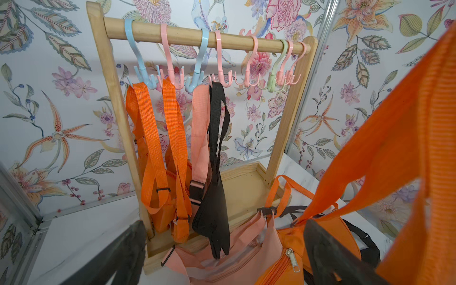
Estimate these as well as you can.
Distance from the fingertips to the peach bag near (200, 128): 31 cm.
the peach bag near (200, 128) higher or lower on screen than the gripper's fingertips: Higher.
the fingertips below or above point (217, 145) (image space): Below.
